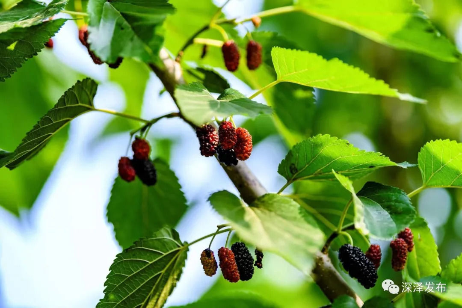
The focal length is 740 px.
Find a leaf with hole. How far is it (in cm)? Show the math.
Location: (328, 75)
Edge pixels: (272, 59), (423, 101)
Apparent span = √((423 - 272)² + (101 - 59)²) = 157 px
True span ≈ 7.5 cm
Distance from the camera = focal length × true span / apparent span = 740 × 7.5 / 157 = 35.4 cm
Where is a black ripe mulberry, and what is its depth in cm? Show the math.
Location: (358, 265)
Edge pixels: (342, 246), (374, 285)
Apparent span = √((374 - 342)² + (285 - 246)²) = 50 px
True span ≈ 2.5 cm
Distance from the camera = focal length × true span / apparent span = 740 × 2.5 / 50 = 37.0 cm
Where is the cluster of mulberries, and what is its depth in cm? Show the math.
Location: (231, 262)
Edge pixels: (200, 262), (261, 262)
Apparent span = 261 - 200 = 61 px
True span ≈ 3.0 cm
Distance from the camera = focal length × true span / apparent span = 740 × 3.0 / 61 = 36.4 cm
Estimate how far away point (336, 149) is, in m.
0.356
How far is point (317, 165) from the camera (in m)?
0.368
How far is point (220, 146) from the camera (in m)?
0.352
